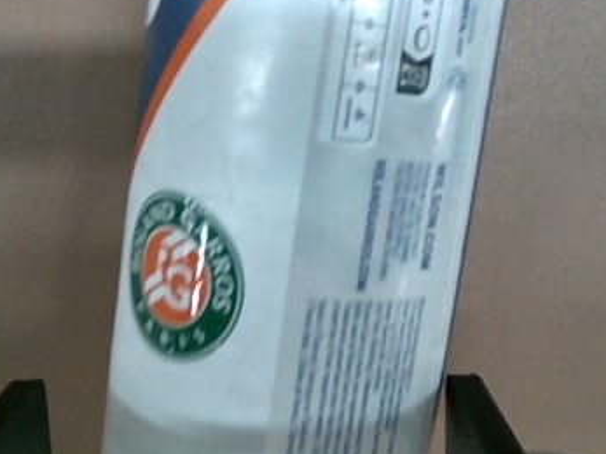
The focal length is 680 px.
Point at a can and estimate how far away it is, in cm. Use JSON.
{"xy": [306, 159], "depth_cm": 11.1}
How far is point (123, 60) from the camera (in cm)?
17.8
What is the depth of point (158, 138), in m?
0.118
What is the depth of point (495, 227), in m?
0.188
